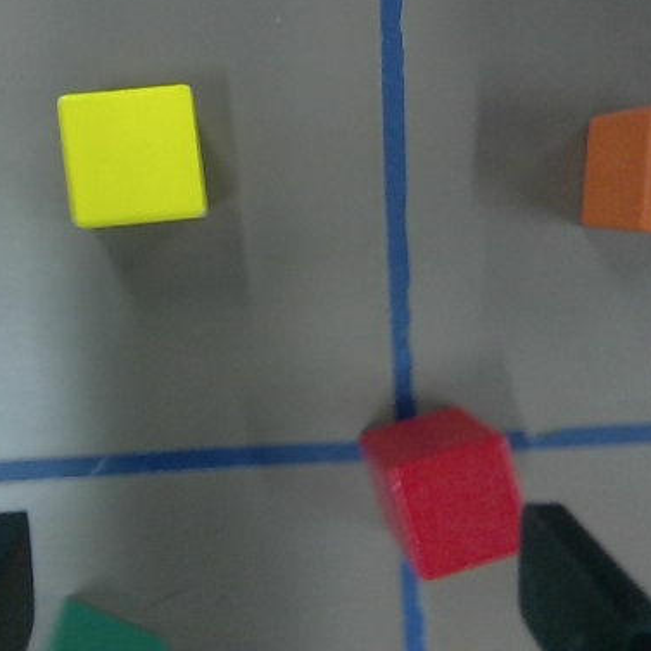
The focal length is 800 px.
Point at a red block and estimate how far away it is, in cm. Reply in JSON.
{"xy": [441, 468], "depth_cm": 31.2}
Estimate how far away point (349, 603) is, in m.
0.364
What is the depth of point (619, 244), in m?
0.359
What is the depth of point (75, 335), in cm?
35.1
